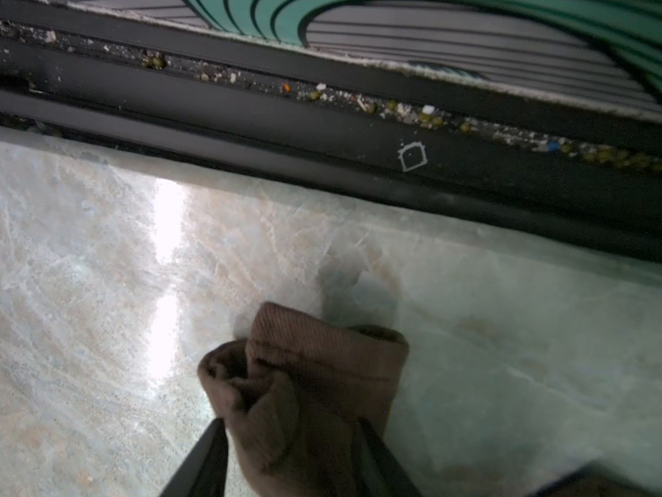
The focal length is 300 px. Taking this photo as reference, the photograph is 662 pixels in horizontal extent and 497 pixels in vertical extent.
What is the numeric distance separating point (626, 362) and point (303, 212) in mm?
134

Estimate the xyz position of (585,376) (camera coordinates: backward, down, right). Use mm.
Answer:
(-132, 47, 98)

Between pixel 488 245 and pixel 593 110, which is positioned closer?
pixel 488 245

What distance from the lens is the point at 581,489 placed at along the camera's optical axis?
0.142 metres

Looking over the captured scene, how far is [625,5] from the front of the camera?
3.26 inches

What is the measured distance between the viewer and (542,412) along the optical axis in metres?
0.138

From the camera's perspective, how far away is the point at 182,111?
15.1 centimetres

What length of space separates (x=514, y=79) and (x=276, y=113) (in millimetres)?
103

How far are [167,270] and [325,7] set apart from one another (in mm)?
112

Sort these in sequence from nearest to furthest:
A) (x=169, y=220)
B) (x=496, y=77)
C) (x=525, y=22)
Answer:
(x=525, y=22) → (x=169, y=220) → (x=496, y=77)

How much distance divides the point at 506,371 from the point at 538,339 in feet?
0.057

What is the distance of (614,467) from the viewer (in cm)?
14.4

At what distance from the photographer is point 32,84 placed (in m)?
0.146

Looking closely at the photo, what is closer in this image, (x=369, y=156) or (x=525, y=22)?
(x=525, y=22)

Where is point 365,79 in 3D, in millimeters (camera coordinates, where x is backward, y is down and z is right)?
(-148, -74, 15)

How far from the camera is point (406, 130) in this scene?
15.4 centimetres

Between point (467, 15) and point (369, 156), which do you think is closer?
point (467, 15)

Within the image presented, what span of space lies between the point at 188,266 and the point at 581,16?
0.473ft

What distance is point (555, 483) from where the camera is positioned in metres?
0.149

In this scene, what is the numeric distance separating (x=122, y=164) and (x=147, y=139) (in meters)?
0.019

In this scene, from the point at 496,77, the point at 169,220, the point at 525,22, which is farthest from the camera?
the point at 496,77

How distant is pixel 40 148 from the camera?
0.110 m

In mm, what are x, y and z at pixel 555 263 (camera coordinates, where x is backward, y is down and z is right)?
(-119, 5, 78)
